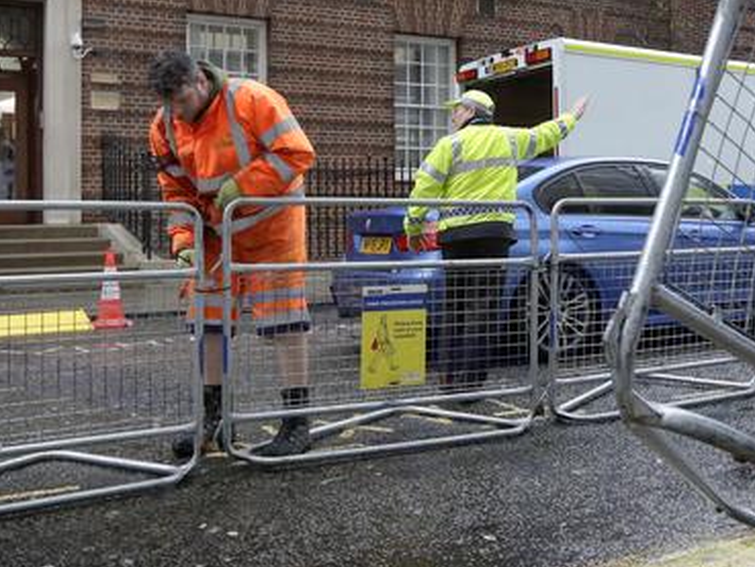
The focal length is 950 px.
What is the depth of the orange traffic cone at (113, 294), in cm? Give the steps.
Endpoints: (111, 249), (111, 329)
True size ~ 35.4 cm
Apparent size = 329 - 249 = 80 px
Distance = focal length * true size / apparent size = 950 * 35.4 / 80 = 420.4 cm
